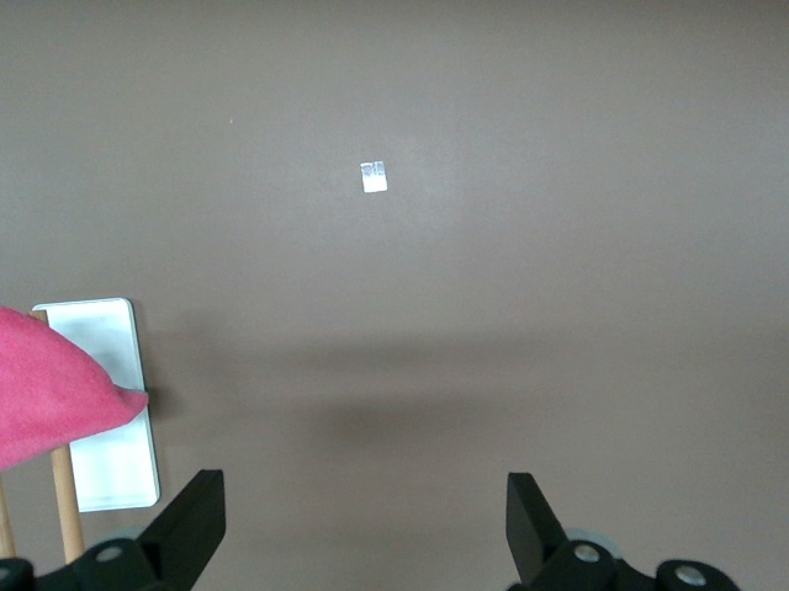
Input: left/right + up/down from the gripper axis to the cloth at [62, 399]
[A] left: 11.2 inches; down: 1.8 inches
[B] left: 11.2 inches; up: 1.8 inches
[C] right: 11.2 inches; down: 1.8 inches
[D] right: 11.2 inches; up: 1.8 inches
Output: [A] left: 11.2 inches; down: 1.8 inches
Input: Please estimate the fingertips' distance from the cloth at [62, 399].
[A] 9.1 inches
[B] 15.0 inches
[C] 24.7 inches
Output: [B] 15.0 inches
